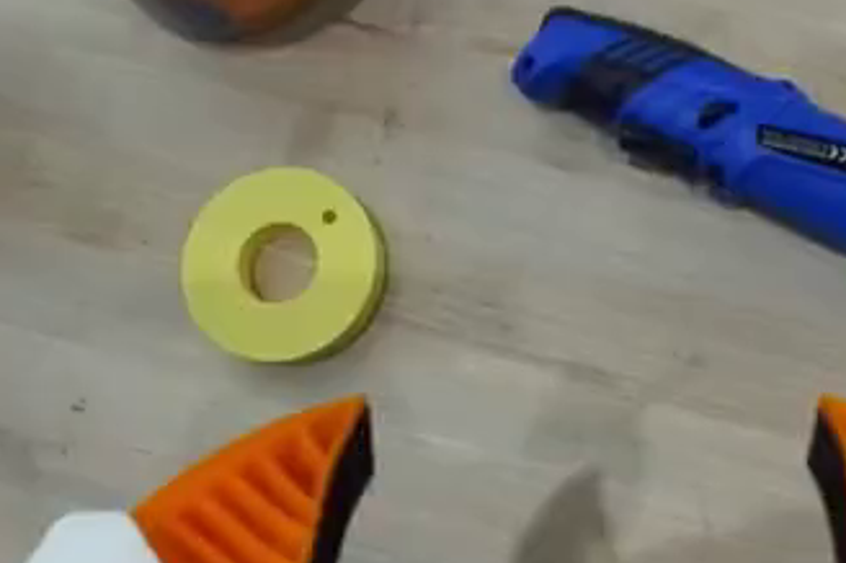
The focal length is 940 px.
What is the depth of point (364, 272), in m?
0.421
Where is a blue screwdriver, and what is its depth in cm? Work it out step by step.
Pixel: (718, 125)
Endpoints: (752, 207), (801, 94)
Span in pixels = √((801 − 752)² + (207 − 94)²) = 123 px
True span ≈ 5.1 cm
Depth = focal length × true span / span in pixels = 940 × 5.1 / 123 = 39.0 cm
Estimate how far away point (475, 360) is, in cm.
42.7
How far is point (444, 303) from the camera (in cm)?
43.3
